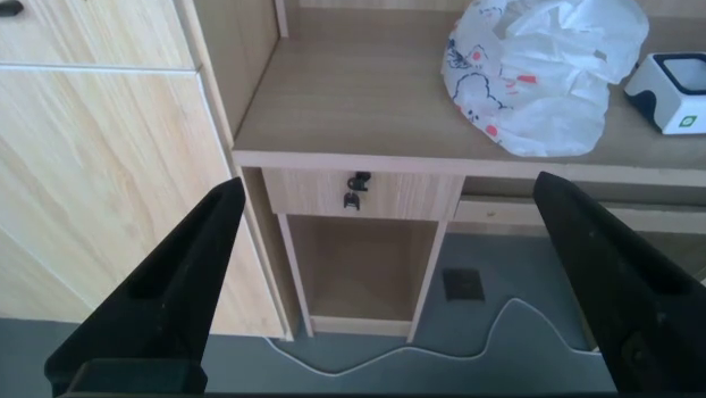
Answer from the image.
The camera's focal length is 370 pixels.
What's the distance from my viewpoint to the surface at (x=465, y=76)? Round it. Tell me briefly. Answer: It's 50 centimetres away.
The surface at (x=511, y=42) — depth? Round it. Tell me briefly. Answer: About 40 centimetres.
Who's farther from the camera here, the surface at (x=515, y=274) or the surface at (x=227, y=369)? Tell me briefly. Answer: The surface at (x=515, y=274), I'd say.
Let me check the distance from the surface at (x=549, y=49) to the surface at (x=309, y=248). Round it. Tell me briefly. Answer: About 59 centimetres apart.
